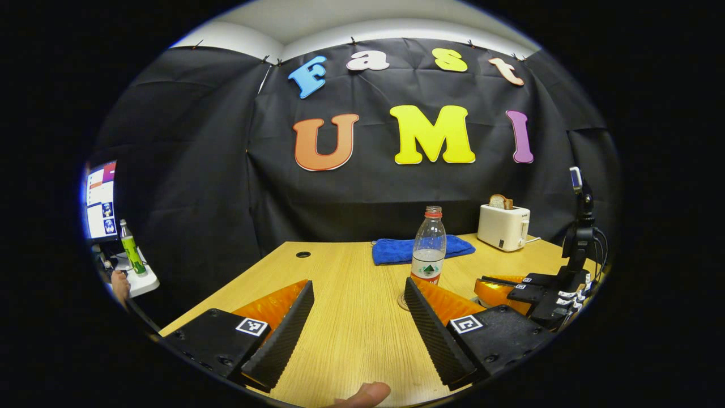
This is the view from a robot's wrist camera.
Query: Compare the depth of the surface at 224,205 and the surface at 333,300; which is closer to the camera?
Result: the surface at 333,300
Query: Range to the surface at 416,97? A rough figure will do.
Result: 24 inches
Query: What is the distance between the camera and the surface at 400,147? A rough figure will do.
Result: 26 inches
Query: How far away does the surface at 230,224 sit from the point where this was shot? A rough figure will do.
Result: 25 inches
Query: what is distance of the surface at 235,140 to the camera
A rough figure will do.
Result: 25 inches
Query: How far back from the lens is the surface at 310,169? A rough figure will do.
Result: 28 inches
